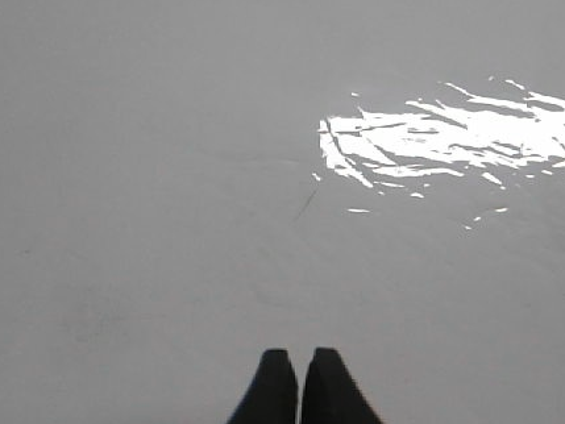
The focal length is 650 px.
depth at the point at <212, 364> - 28.4 centimeters
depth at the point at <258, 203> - 30.7 centimeters
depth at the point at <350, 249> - 29.8 centimeters
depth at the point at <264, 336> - 28.7 centimeters
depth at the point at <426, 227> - 30.0 centimeters
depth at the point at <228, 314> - 29.0 centimeters
